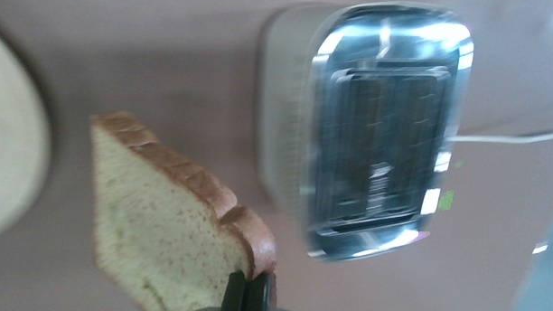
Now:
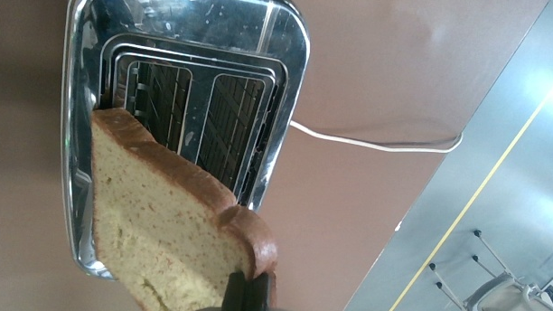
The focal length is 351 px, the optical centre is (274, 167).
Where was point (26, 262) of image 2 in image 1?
hidden
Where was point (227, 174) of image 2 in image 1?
[405, 166]
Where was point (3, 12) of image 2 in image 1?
[217, 83]
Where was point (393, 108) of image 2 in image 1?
[520, 100]
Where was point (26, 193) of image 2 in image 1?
hidden
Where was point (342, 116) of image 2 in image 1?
[471, 117]
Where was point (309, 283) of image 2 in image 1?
[462, 296]
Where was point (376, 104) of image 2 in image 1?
[502, 100]
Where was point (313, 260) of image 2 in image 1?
[462, 269]
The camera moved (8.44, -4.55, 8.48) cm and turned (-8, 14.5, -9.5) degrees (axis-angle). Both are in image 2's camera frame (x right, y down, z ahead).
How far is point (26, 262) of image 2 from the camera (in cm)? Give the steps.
In image 1: hidden, so can't triangulate
Estimated depth ≈ 45.4 cm
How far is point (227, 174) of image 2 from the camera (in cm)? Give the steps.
In image 1: (405, 166)
Lens distortion: small
With the camera's turn undone = (405, 166) rotated by (8, -14.5, 9.5) degrees = (314, 132)
Parallax in x = 314 - 227 = 87 px
Pixels from centre = 314 - 274 = 40 px
Depth = (focal length · move right - pixels from centre · move ahead) / parallax = (351 · 8.44 - 40 · 8.48) / 87 = (2962.44 - 339.2) / 87 = 2623.24 / 87 = 30.2 cm
